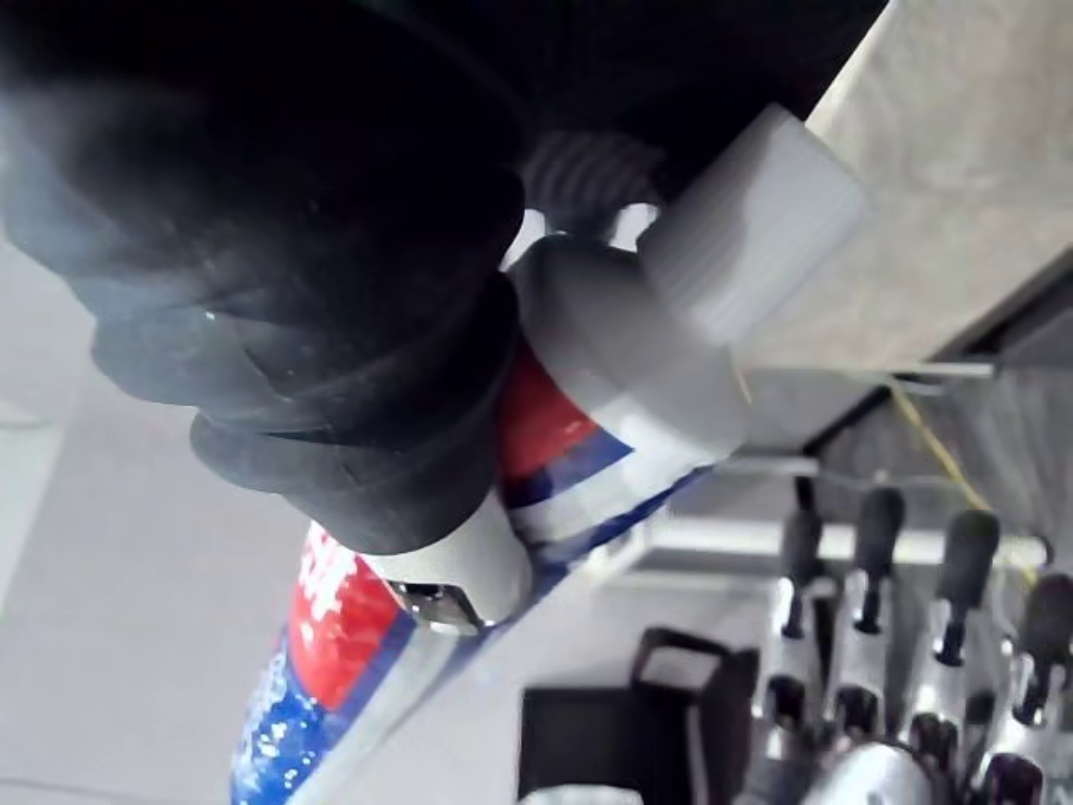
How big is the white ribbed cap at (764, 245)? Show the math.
True size ≈ 2.1 cm
Opposite edges: (697, 178), (802, 282)
Apparent size = √((802 − 697)² + (282 − 178)²) = 148 px
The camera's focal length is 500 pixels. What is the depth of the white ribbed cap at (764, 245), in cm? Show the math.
Distance = focal length × true size / apparent size = 500 × 2.1 / 148 = 7.1 cm
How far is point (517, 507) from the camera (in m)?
0.10
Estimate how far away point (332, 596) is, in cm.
11.9
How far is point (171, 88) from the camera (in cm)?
4.0
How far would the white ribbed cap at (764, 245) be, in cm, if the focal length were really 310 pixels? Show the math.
Distance = focal length × true size / apparent size = 310 × 2.1 / 148 = 4.4 cm
